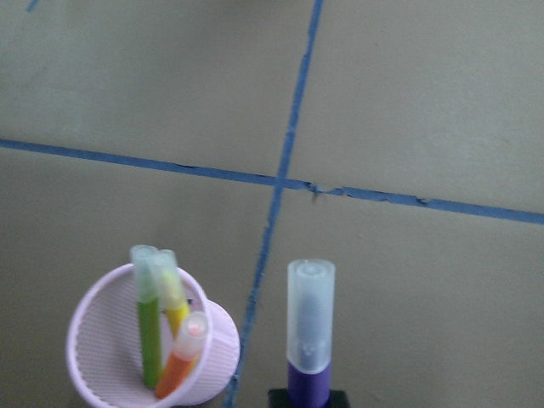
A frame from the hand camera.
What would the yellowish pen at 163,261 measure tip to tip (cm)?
4.7
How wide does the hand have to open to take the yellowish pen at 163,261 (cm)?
1.4
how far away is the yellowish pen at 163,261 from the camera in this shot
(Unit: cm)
23.6
